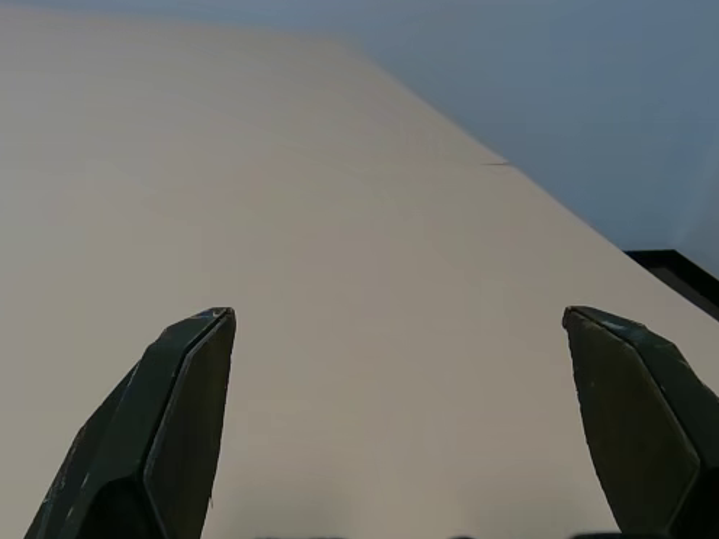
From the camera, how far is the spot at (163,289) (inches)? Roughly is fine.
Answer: 11
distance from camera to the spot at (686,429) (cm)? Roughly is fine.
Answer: 8
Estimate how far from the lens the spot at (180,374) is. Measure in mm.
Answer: 93
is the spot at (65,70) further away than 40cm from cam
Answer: Yes.
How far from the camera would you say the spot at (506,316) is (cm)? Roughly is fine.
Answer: 30
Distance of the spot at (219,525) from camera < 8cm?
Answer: No.
